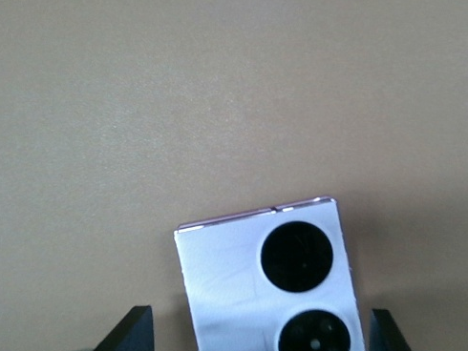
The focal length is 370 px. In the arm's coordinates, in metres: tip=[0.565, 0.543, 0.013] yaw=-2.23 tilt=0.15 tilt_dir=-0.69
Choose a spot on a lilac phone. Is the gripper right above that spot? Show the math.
Lilac phone: pixel (272, 311)
Going straight down, the gripper lands at: (264, 317)
Gap right in the image ≈ 0.004 m
Gap up in the image ≈ 0.004 m
Image right, in the arm's axes = (cos(yaw), sin(yaw)) = (cos(-2.23), sin(-2.23)) = (-0.612, -0.790)
Image up, in the arm's axes = (-sin(yaw), cos(yaw)) = (0.790, -0.612)
Move = gap right × image right + gap up × image up = 0.004 × (-0.612, -0.790) + 0.004 × (0.790, -0.612) = (0.001, -0.006) m
New position = tip + move = (0.565, 0.543) + (0.001, -0.006) = (0.566, 0.537) m
Length of the move = √(0.001² + (-0.006)²) = 0.006 m
Lined up (within 0.02 m)? 0.006 < 0.02, so yes
